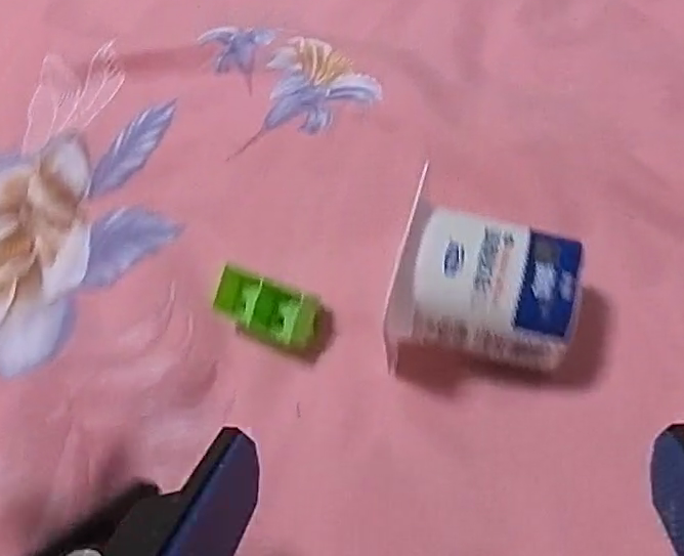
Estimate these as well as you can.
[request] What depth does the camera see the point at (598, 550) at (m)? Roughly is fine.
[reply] 0.18
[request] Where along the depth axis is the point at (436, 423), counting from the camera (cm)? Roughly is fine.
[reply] 22
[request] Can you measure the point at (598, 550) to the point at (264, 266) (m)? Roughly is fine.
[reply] 0.18
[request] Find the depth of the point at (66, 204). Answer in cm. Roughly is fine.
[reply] 35
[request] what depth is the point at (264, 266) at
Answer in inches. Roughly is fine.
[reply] 11
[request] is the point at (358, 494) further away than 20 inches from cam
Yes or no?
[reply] No
